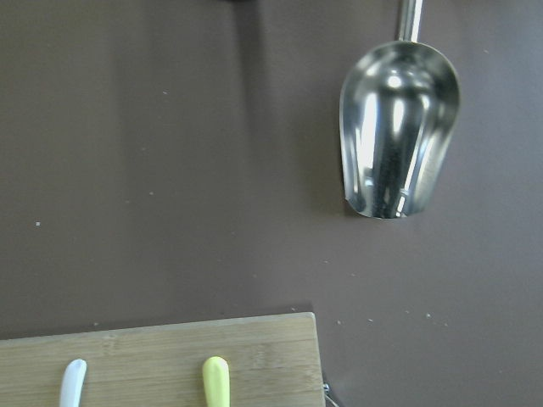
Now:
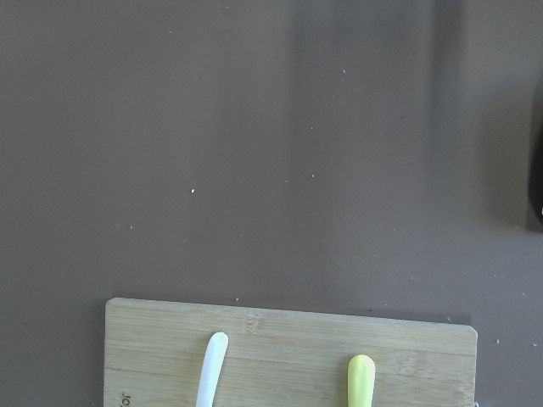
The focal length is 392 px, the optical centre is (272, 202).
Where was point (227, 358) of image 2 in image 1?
[88, 384]
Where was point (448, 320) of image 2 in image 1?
[293, 309]
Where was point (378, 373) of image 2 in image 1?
[232, 371]
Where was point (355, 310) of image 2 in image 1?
[209, 315]
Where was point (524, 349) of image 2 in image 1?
[362, 325]
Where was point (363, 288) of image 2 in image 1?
[213, 293]
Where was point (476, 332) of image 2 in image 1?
[314, 316]
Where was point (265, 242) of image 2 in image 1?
[116, 263]
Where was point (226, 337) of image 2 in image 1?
[85, 363]
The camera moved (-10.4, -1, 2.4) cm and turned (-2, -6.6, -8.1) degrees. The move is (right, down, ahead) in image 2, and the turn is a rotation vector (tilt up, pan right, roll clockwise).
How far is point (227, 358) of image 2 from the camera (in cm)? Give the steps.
In image 1: (88, 384)
Lens distortion: small
With the camera's turn undone = (88, 384) rotated by (2, 6.6, 8.1) degrees = (122, 337)
Shift in x = 122 - 227 = -105 px
Pixels from centre = 122 - 272 = -150 px
Depth = (focal length · move right - pixels from centre · move ahead) / shift = (392 · (-10.4) - (-150) · 2.4) / (-105) = (-4076.8 - (-360)) / (-105) = -3716.8 / (-105) = 35.4 cm
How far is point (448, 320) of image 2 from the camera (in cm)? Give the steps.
In image 1: (293, 309)
Lens distortion: small
With the camera's turn undone = (293, 309) rotated by (2, 6.6, 8.1) degrees = (324, 301)
Shift in x = 324 - 448 = -124 px
Pixels from centre = 324 - 272 = 52 px
Depth = (focal length · move right - pixels from centre · move ahead) / shift = (392 · (-10.4) - 52 · 2.4) / (-124) = (-4076.8 - 124.8) / (-124) = -4201.6 / (-124) = 33.9 cm
